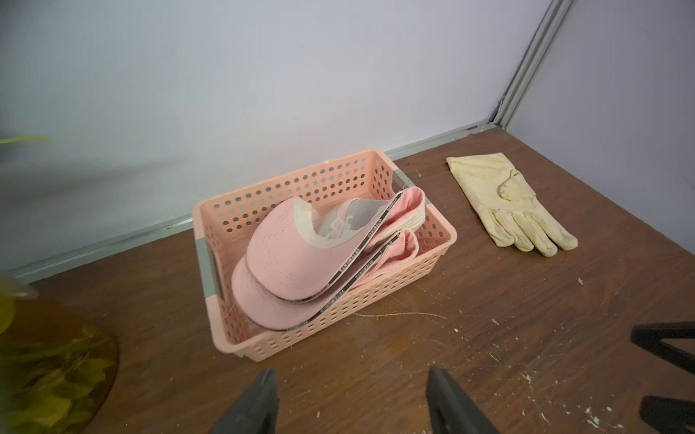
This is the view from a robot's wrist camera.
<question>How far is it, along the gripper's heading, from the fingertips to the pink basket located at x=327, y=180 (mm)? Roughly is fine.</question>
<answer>339</answer>
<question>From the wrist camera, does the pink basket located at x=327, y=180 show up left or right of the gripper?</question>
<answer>left</answer>
